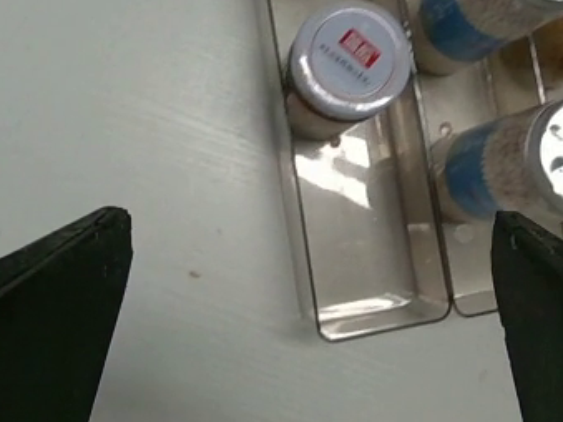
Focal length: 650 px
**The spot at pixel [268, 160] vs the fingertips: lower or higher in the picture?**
Higher.

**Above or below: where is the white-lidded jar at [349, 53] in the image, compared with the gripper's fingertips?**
Above.

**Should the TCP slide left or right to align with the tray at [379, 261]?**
Right.

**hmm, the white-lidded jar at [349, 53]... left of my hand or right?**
Right.

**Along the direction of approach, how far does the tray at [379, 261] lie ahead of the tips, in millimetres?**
131 mm.

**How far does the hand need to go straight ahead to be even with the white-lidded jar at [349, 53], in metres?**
0.167 m.

